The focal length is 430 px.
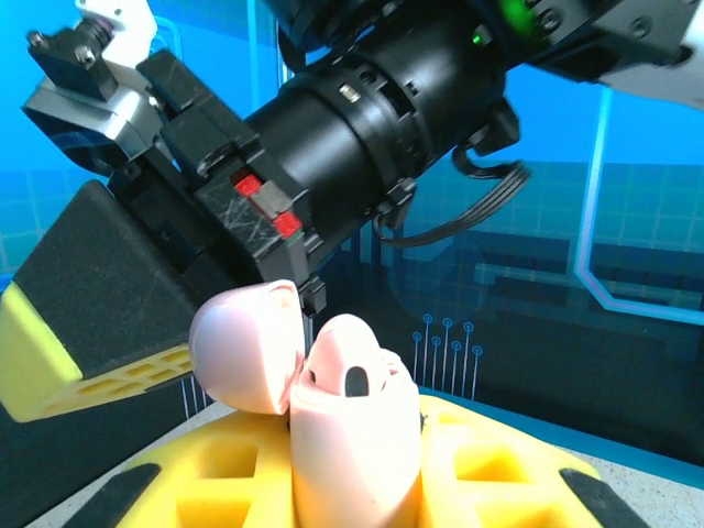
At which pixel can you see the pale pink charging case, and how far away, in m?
(354,441), 0.064 m

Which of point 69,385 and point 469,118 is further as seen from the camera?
point 469,118

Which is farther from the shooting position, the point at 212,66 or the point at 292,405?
the point at 212,66

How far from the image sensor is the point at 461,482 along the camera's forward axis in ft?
0.207

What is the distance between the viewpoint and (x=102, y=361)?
0.353ft

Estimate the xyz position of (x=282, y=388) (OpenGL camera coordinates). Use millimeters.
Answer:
(-12, -22, -75)

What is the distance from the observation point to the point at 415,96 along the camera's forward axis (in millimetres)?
141

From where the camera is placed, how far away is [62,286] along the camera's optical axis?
0.113 metres

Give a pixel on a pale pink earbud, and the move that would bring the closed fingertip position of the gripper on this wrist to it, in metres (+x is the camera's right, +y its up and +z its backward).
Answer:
[350,373], offset (-0.002, 0.016, 0.023)

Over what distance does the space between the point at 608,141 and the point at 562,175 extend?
2.72 inches

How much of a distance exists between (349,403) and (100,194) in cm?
10.1

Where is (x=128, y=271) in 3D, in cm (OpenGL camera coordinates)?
(-6.0, -0.2, -11.5)

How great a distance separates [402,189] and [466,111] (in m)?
0.039

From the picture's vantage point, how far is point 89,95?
14.8 cm

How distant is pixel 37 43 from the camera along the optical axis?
14.4 centimetres

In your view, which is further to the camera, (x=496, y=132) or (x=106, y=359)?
(x=496, y=132)

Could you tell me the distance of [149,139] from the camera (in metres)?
0.161

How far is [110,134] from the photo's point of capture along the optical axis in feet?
0.482

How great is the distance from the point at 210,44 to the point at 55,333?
0.640m
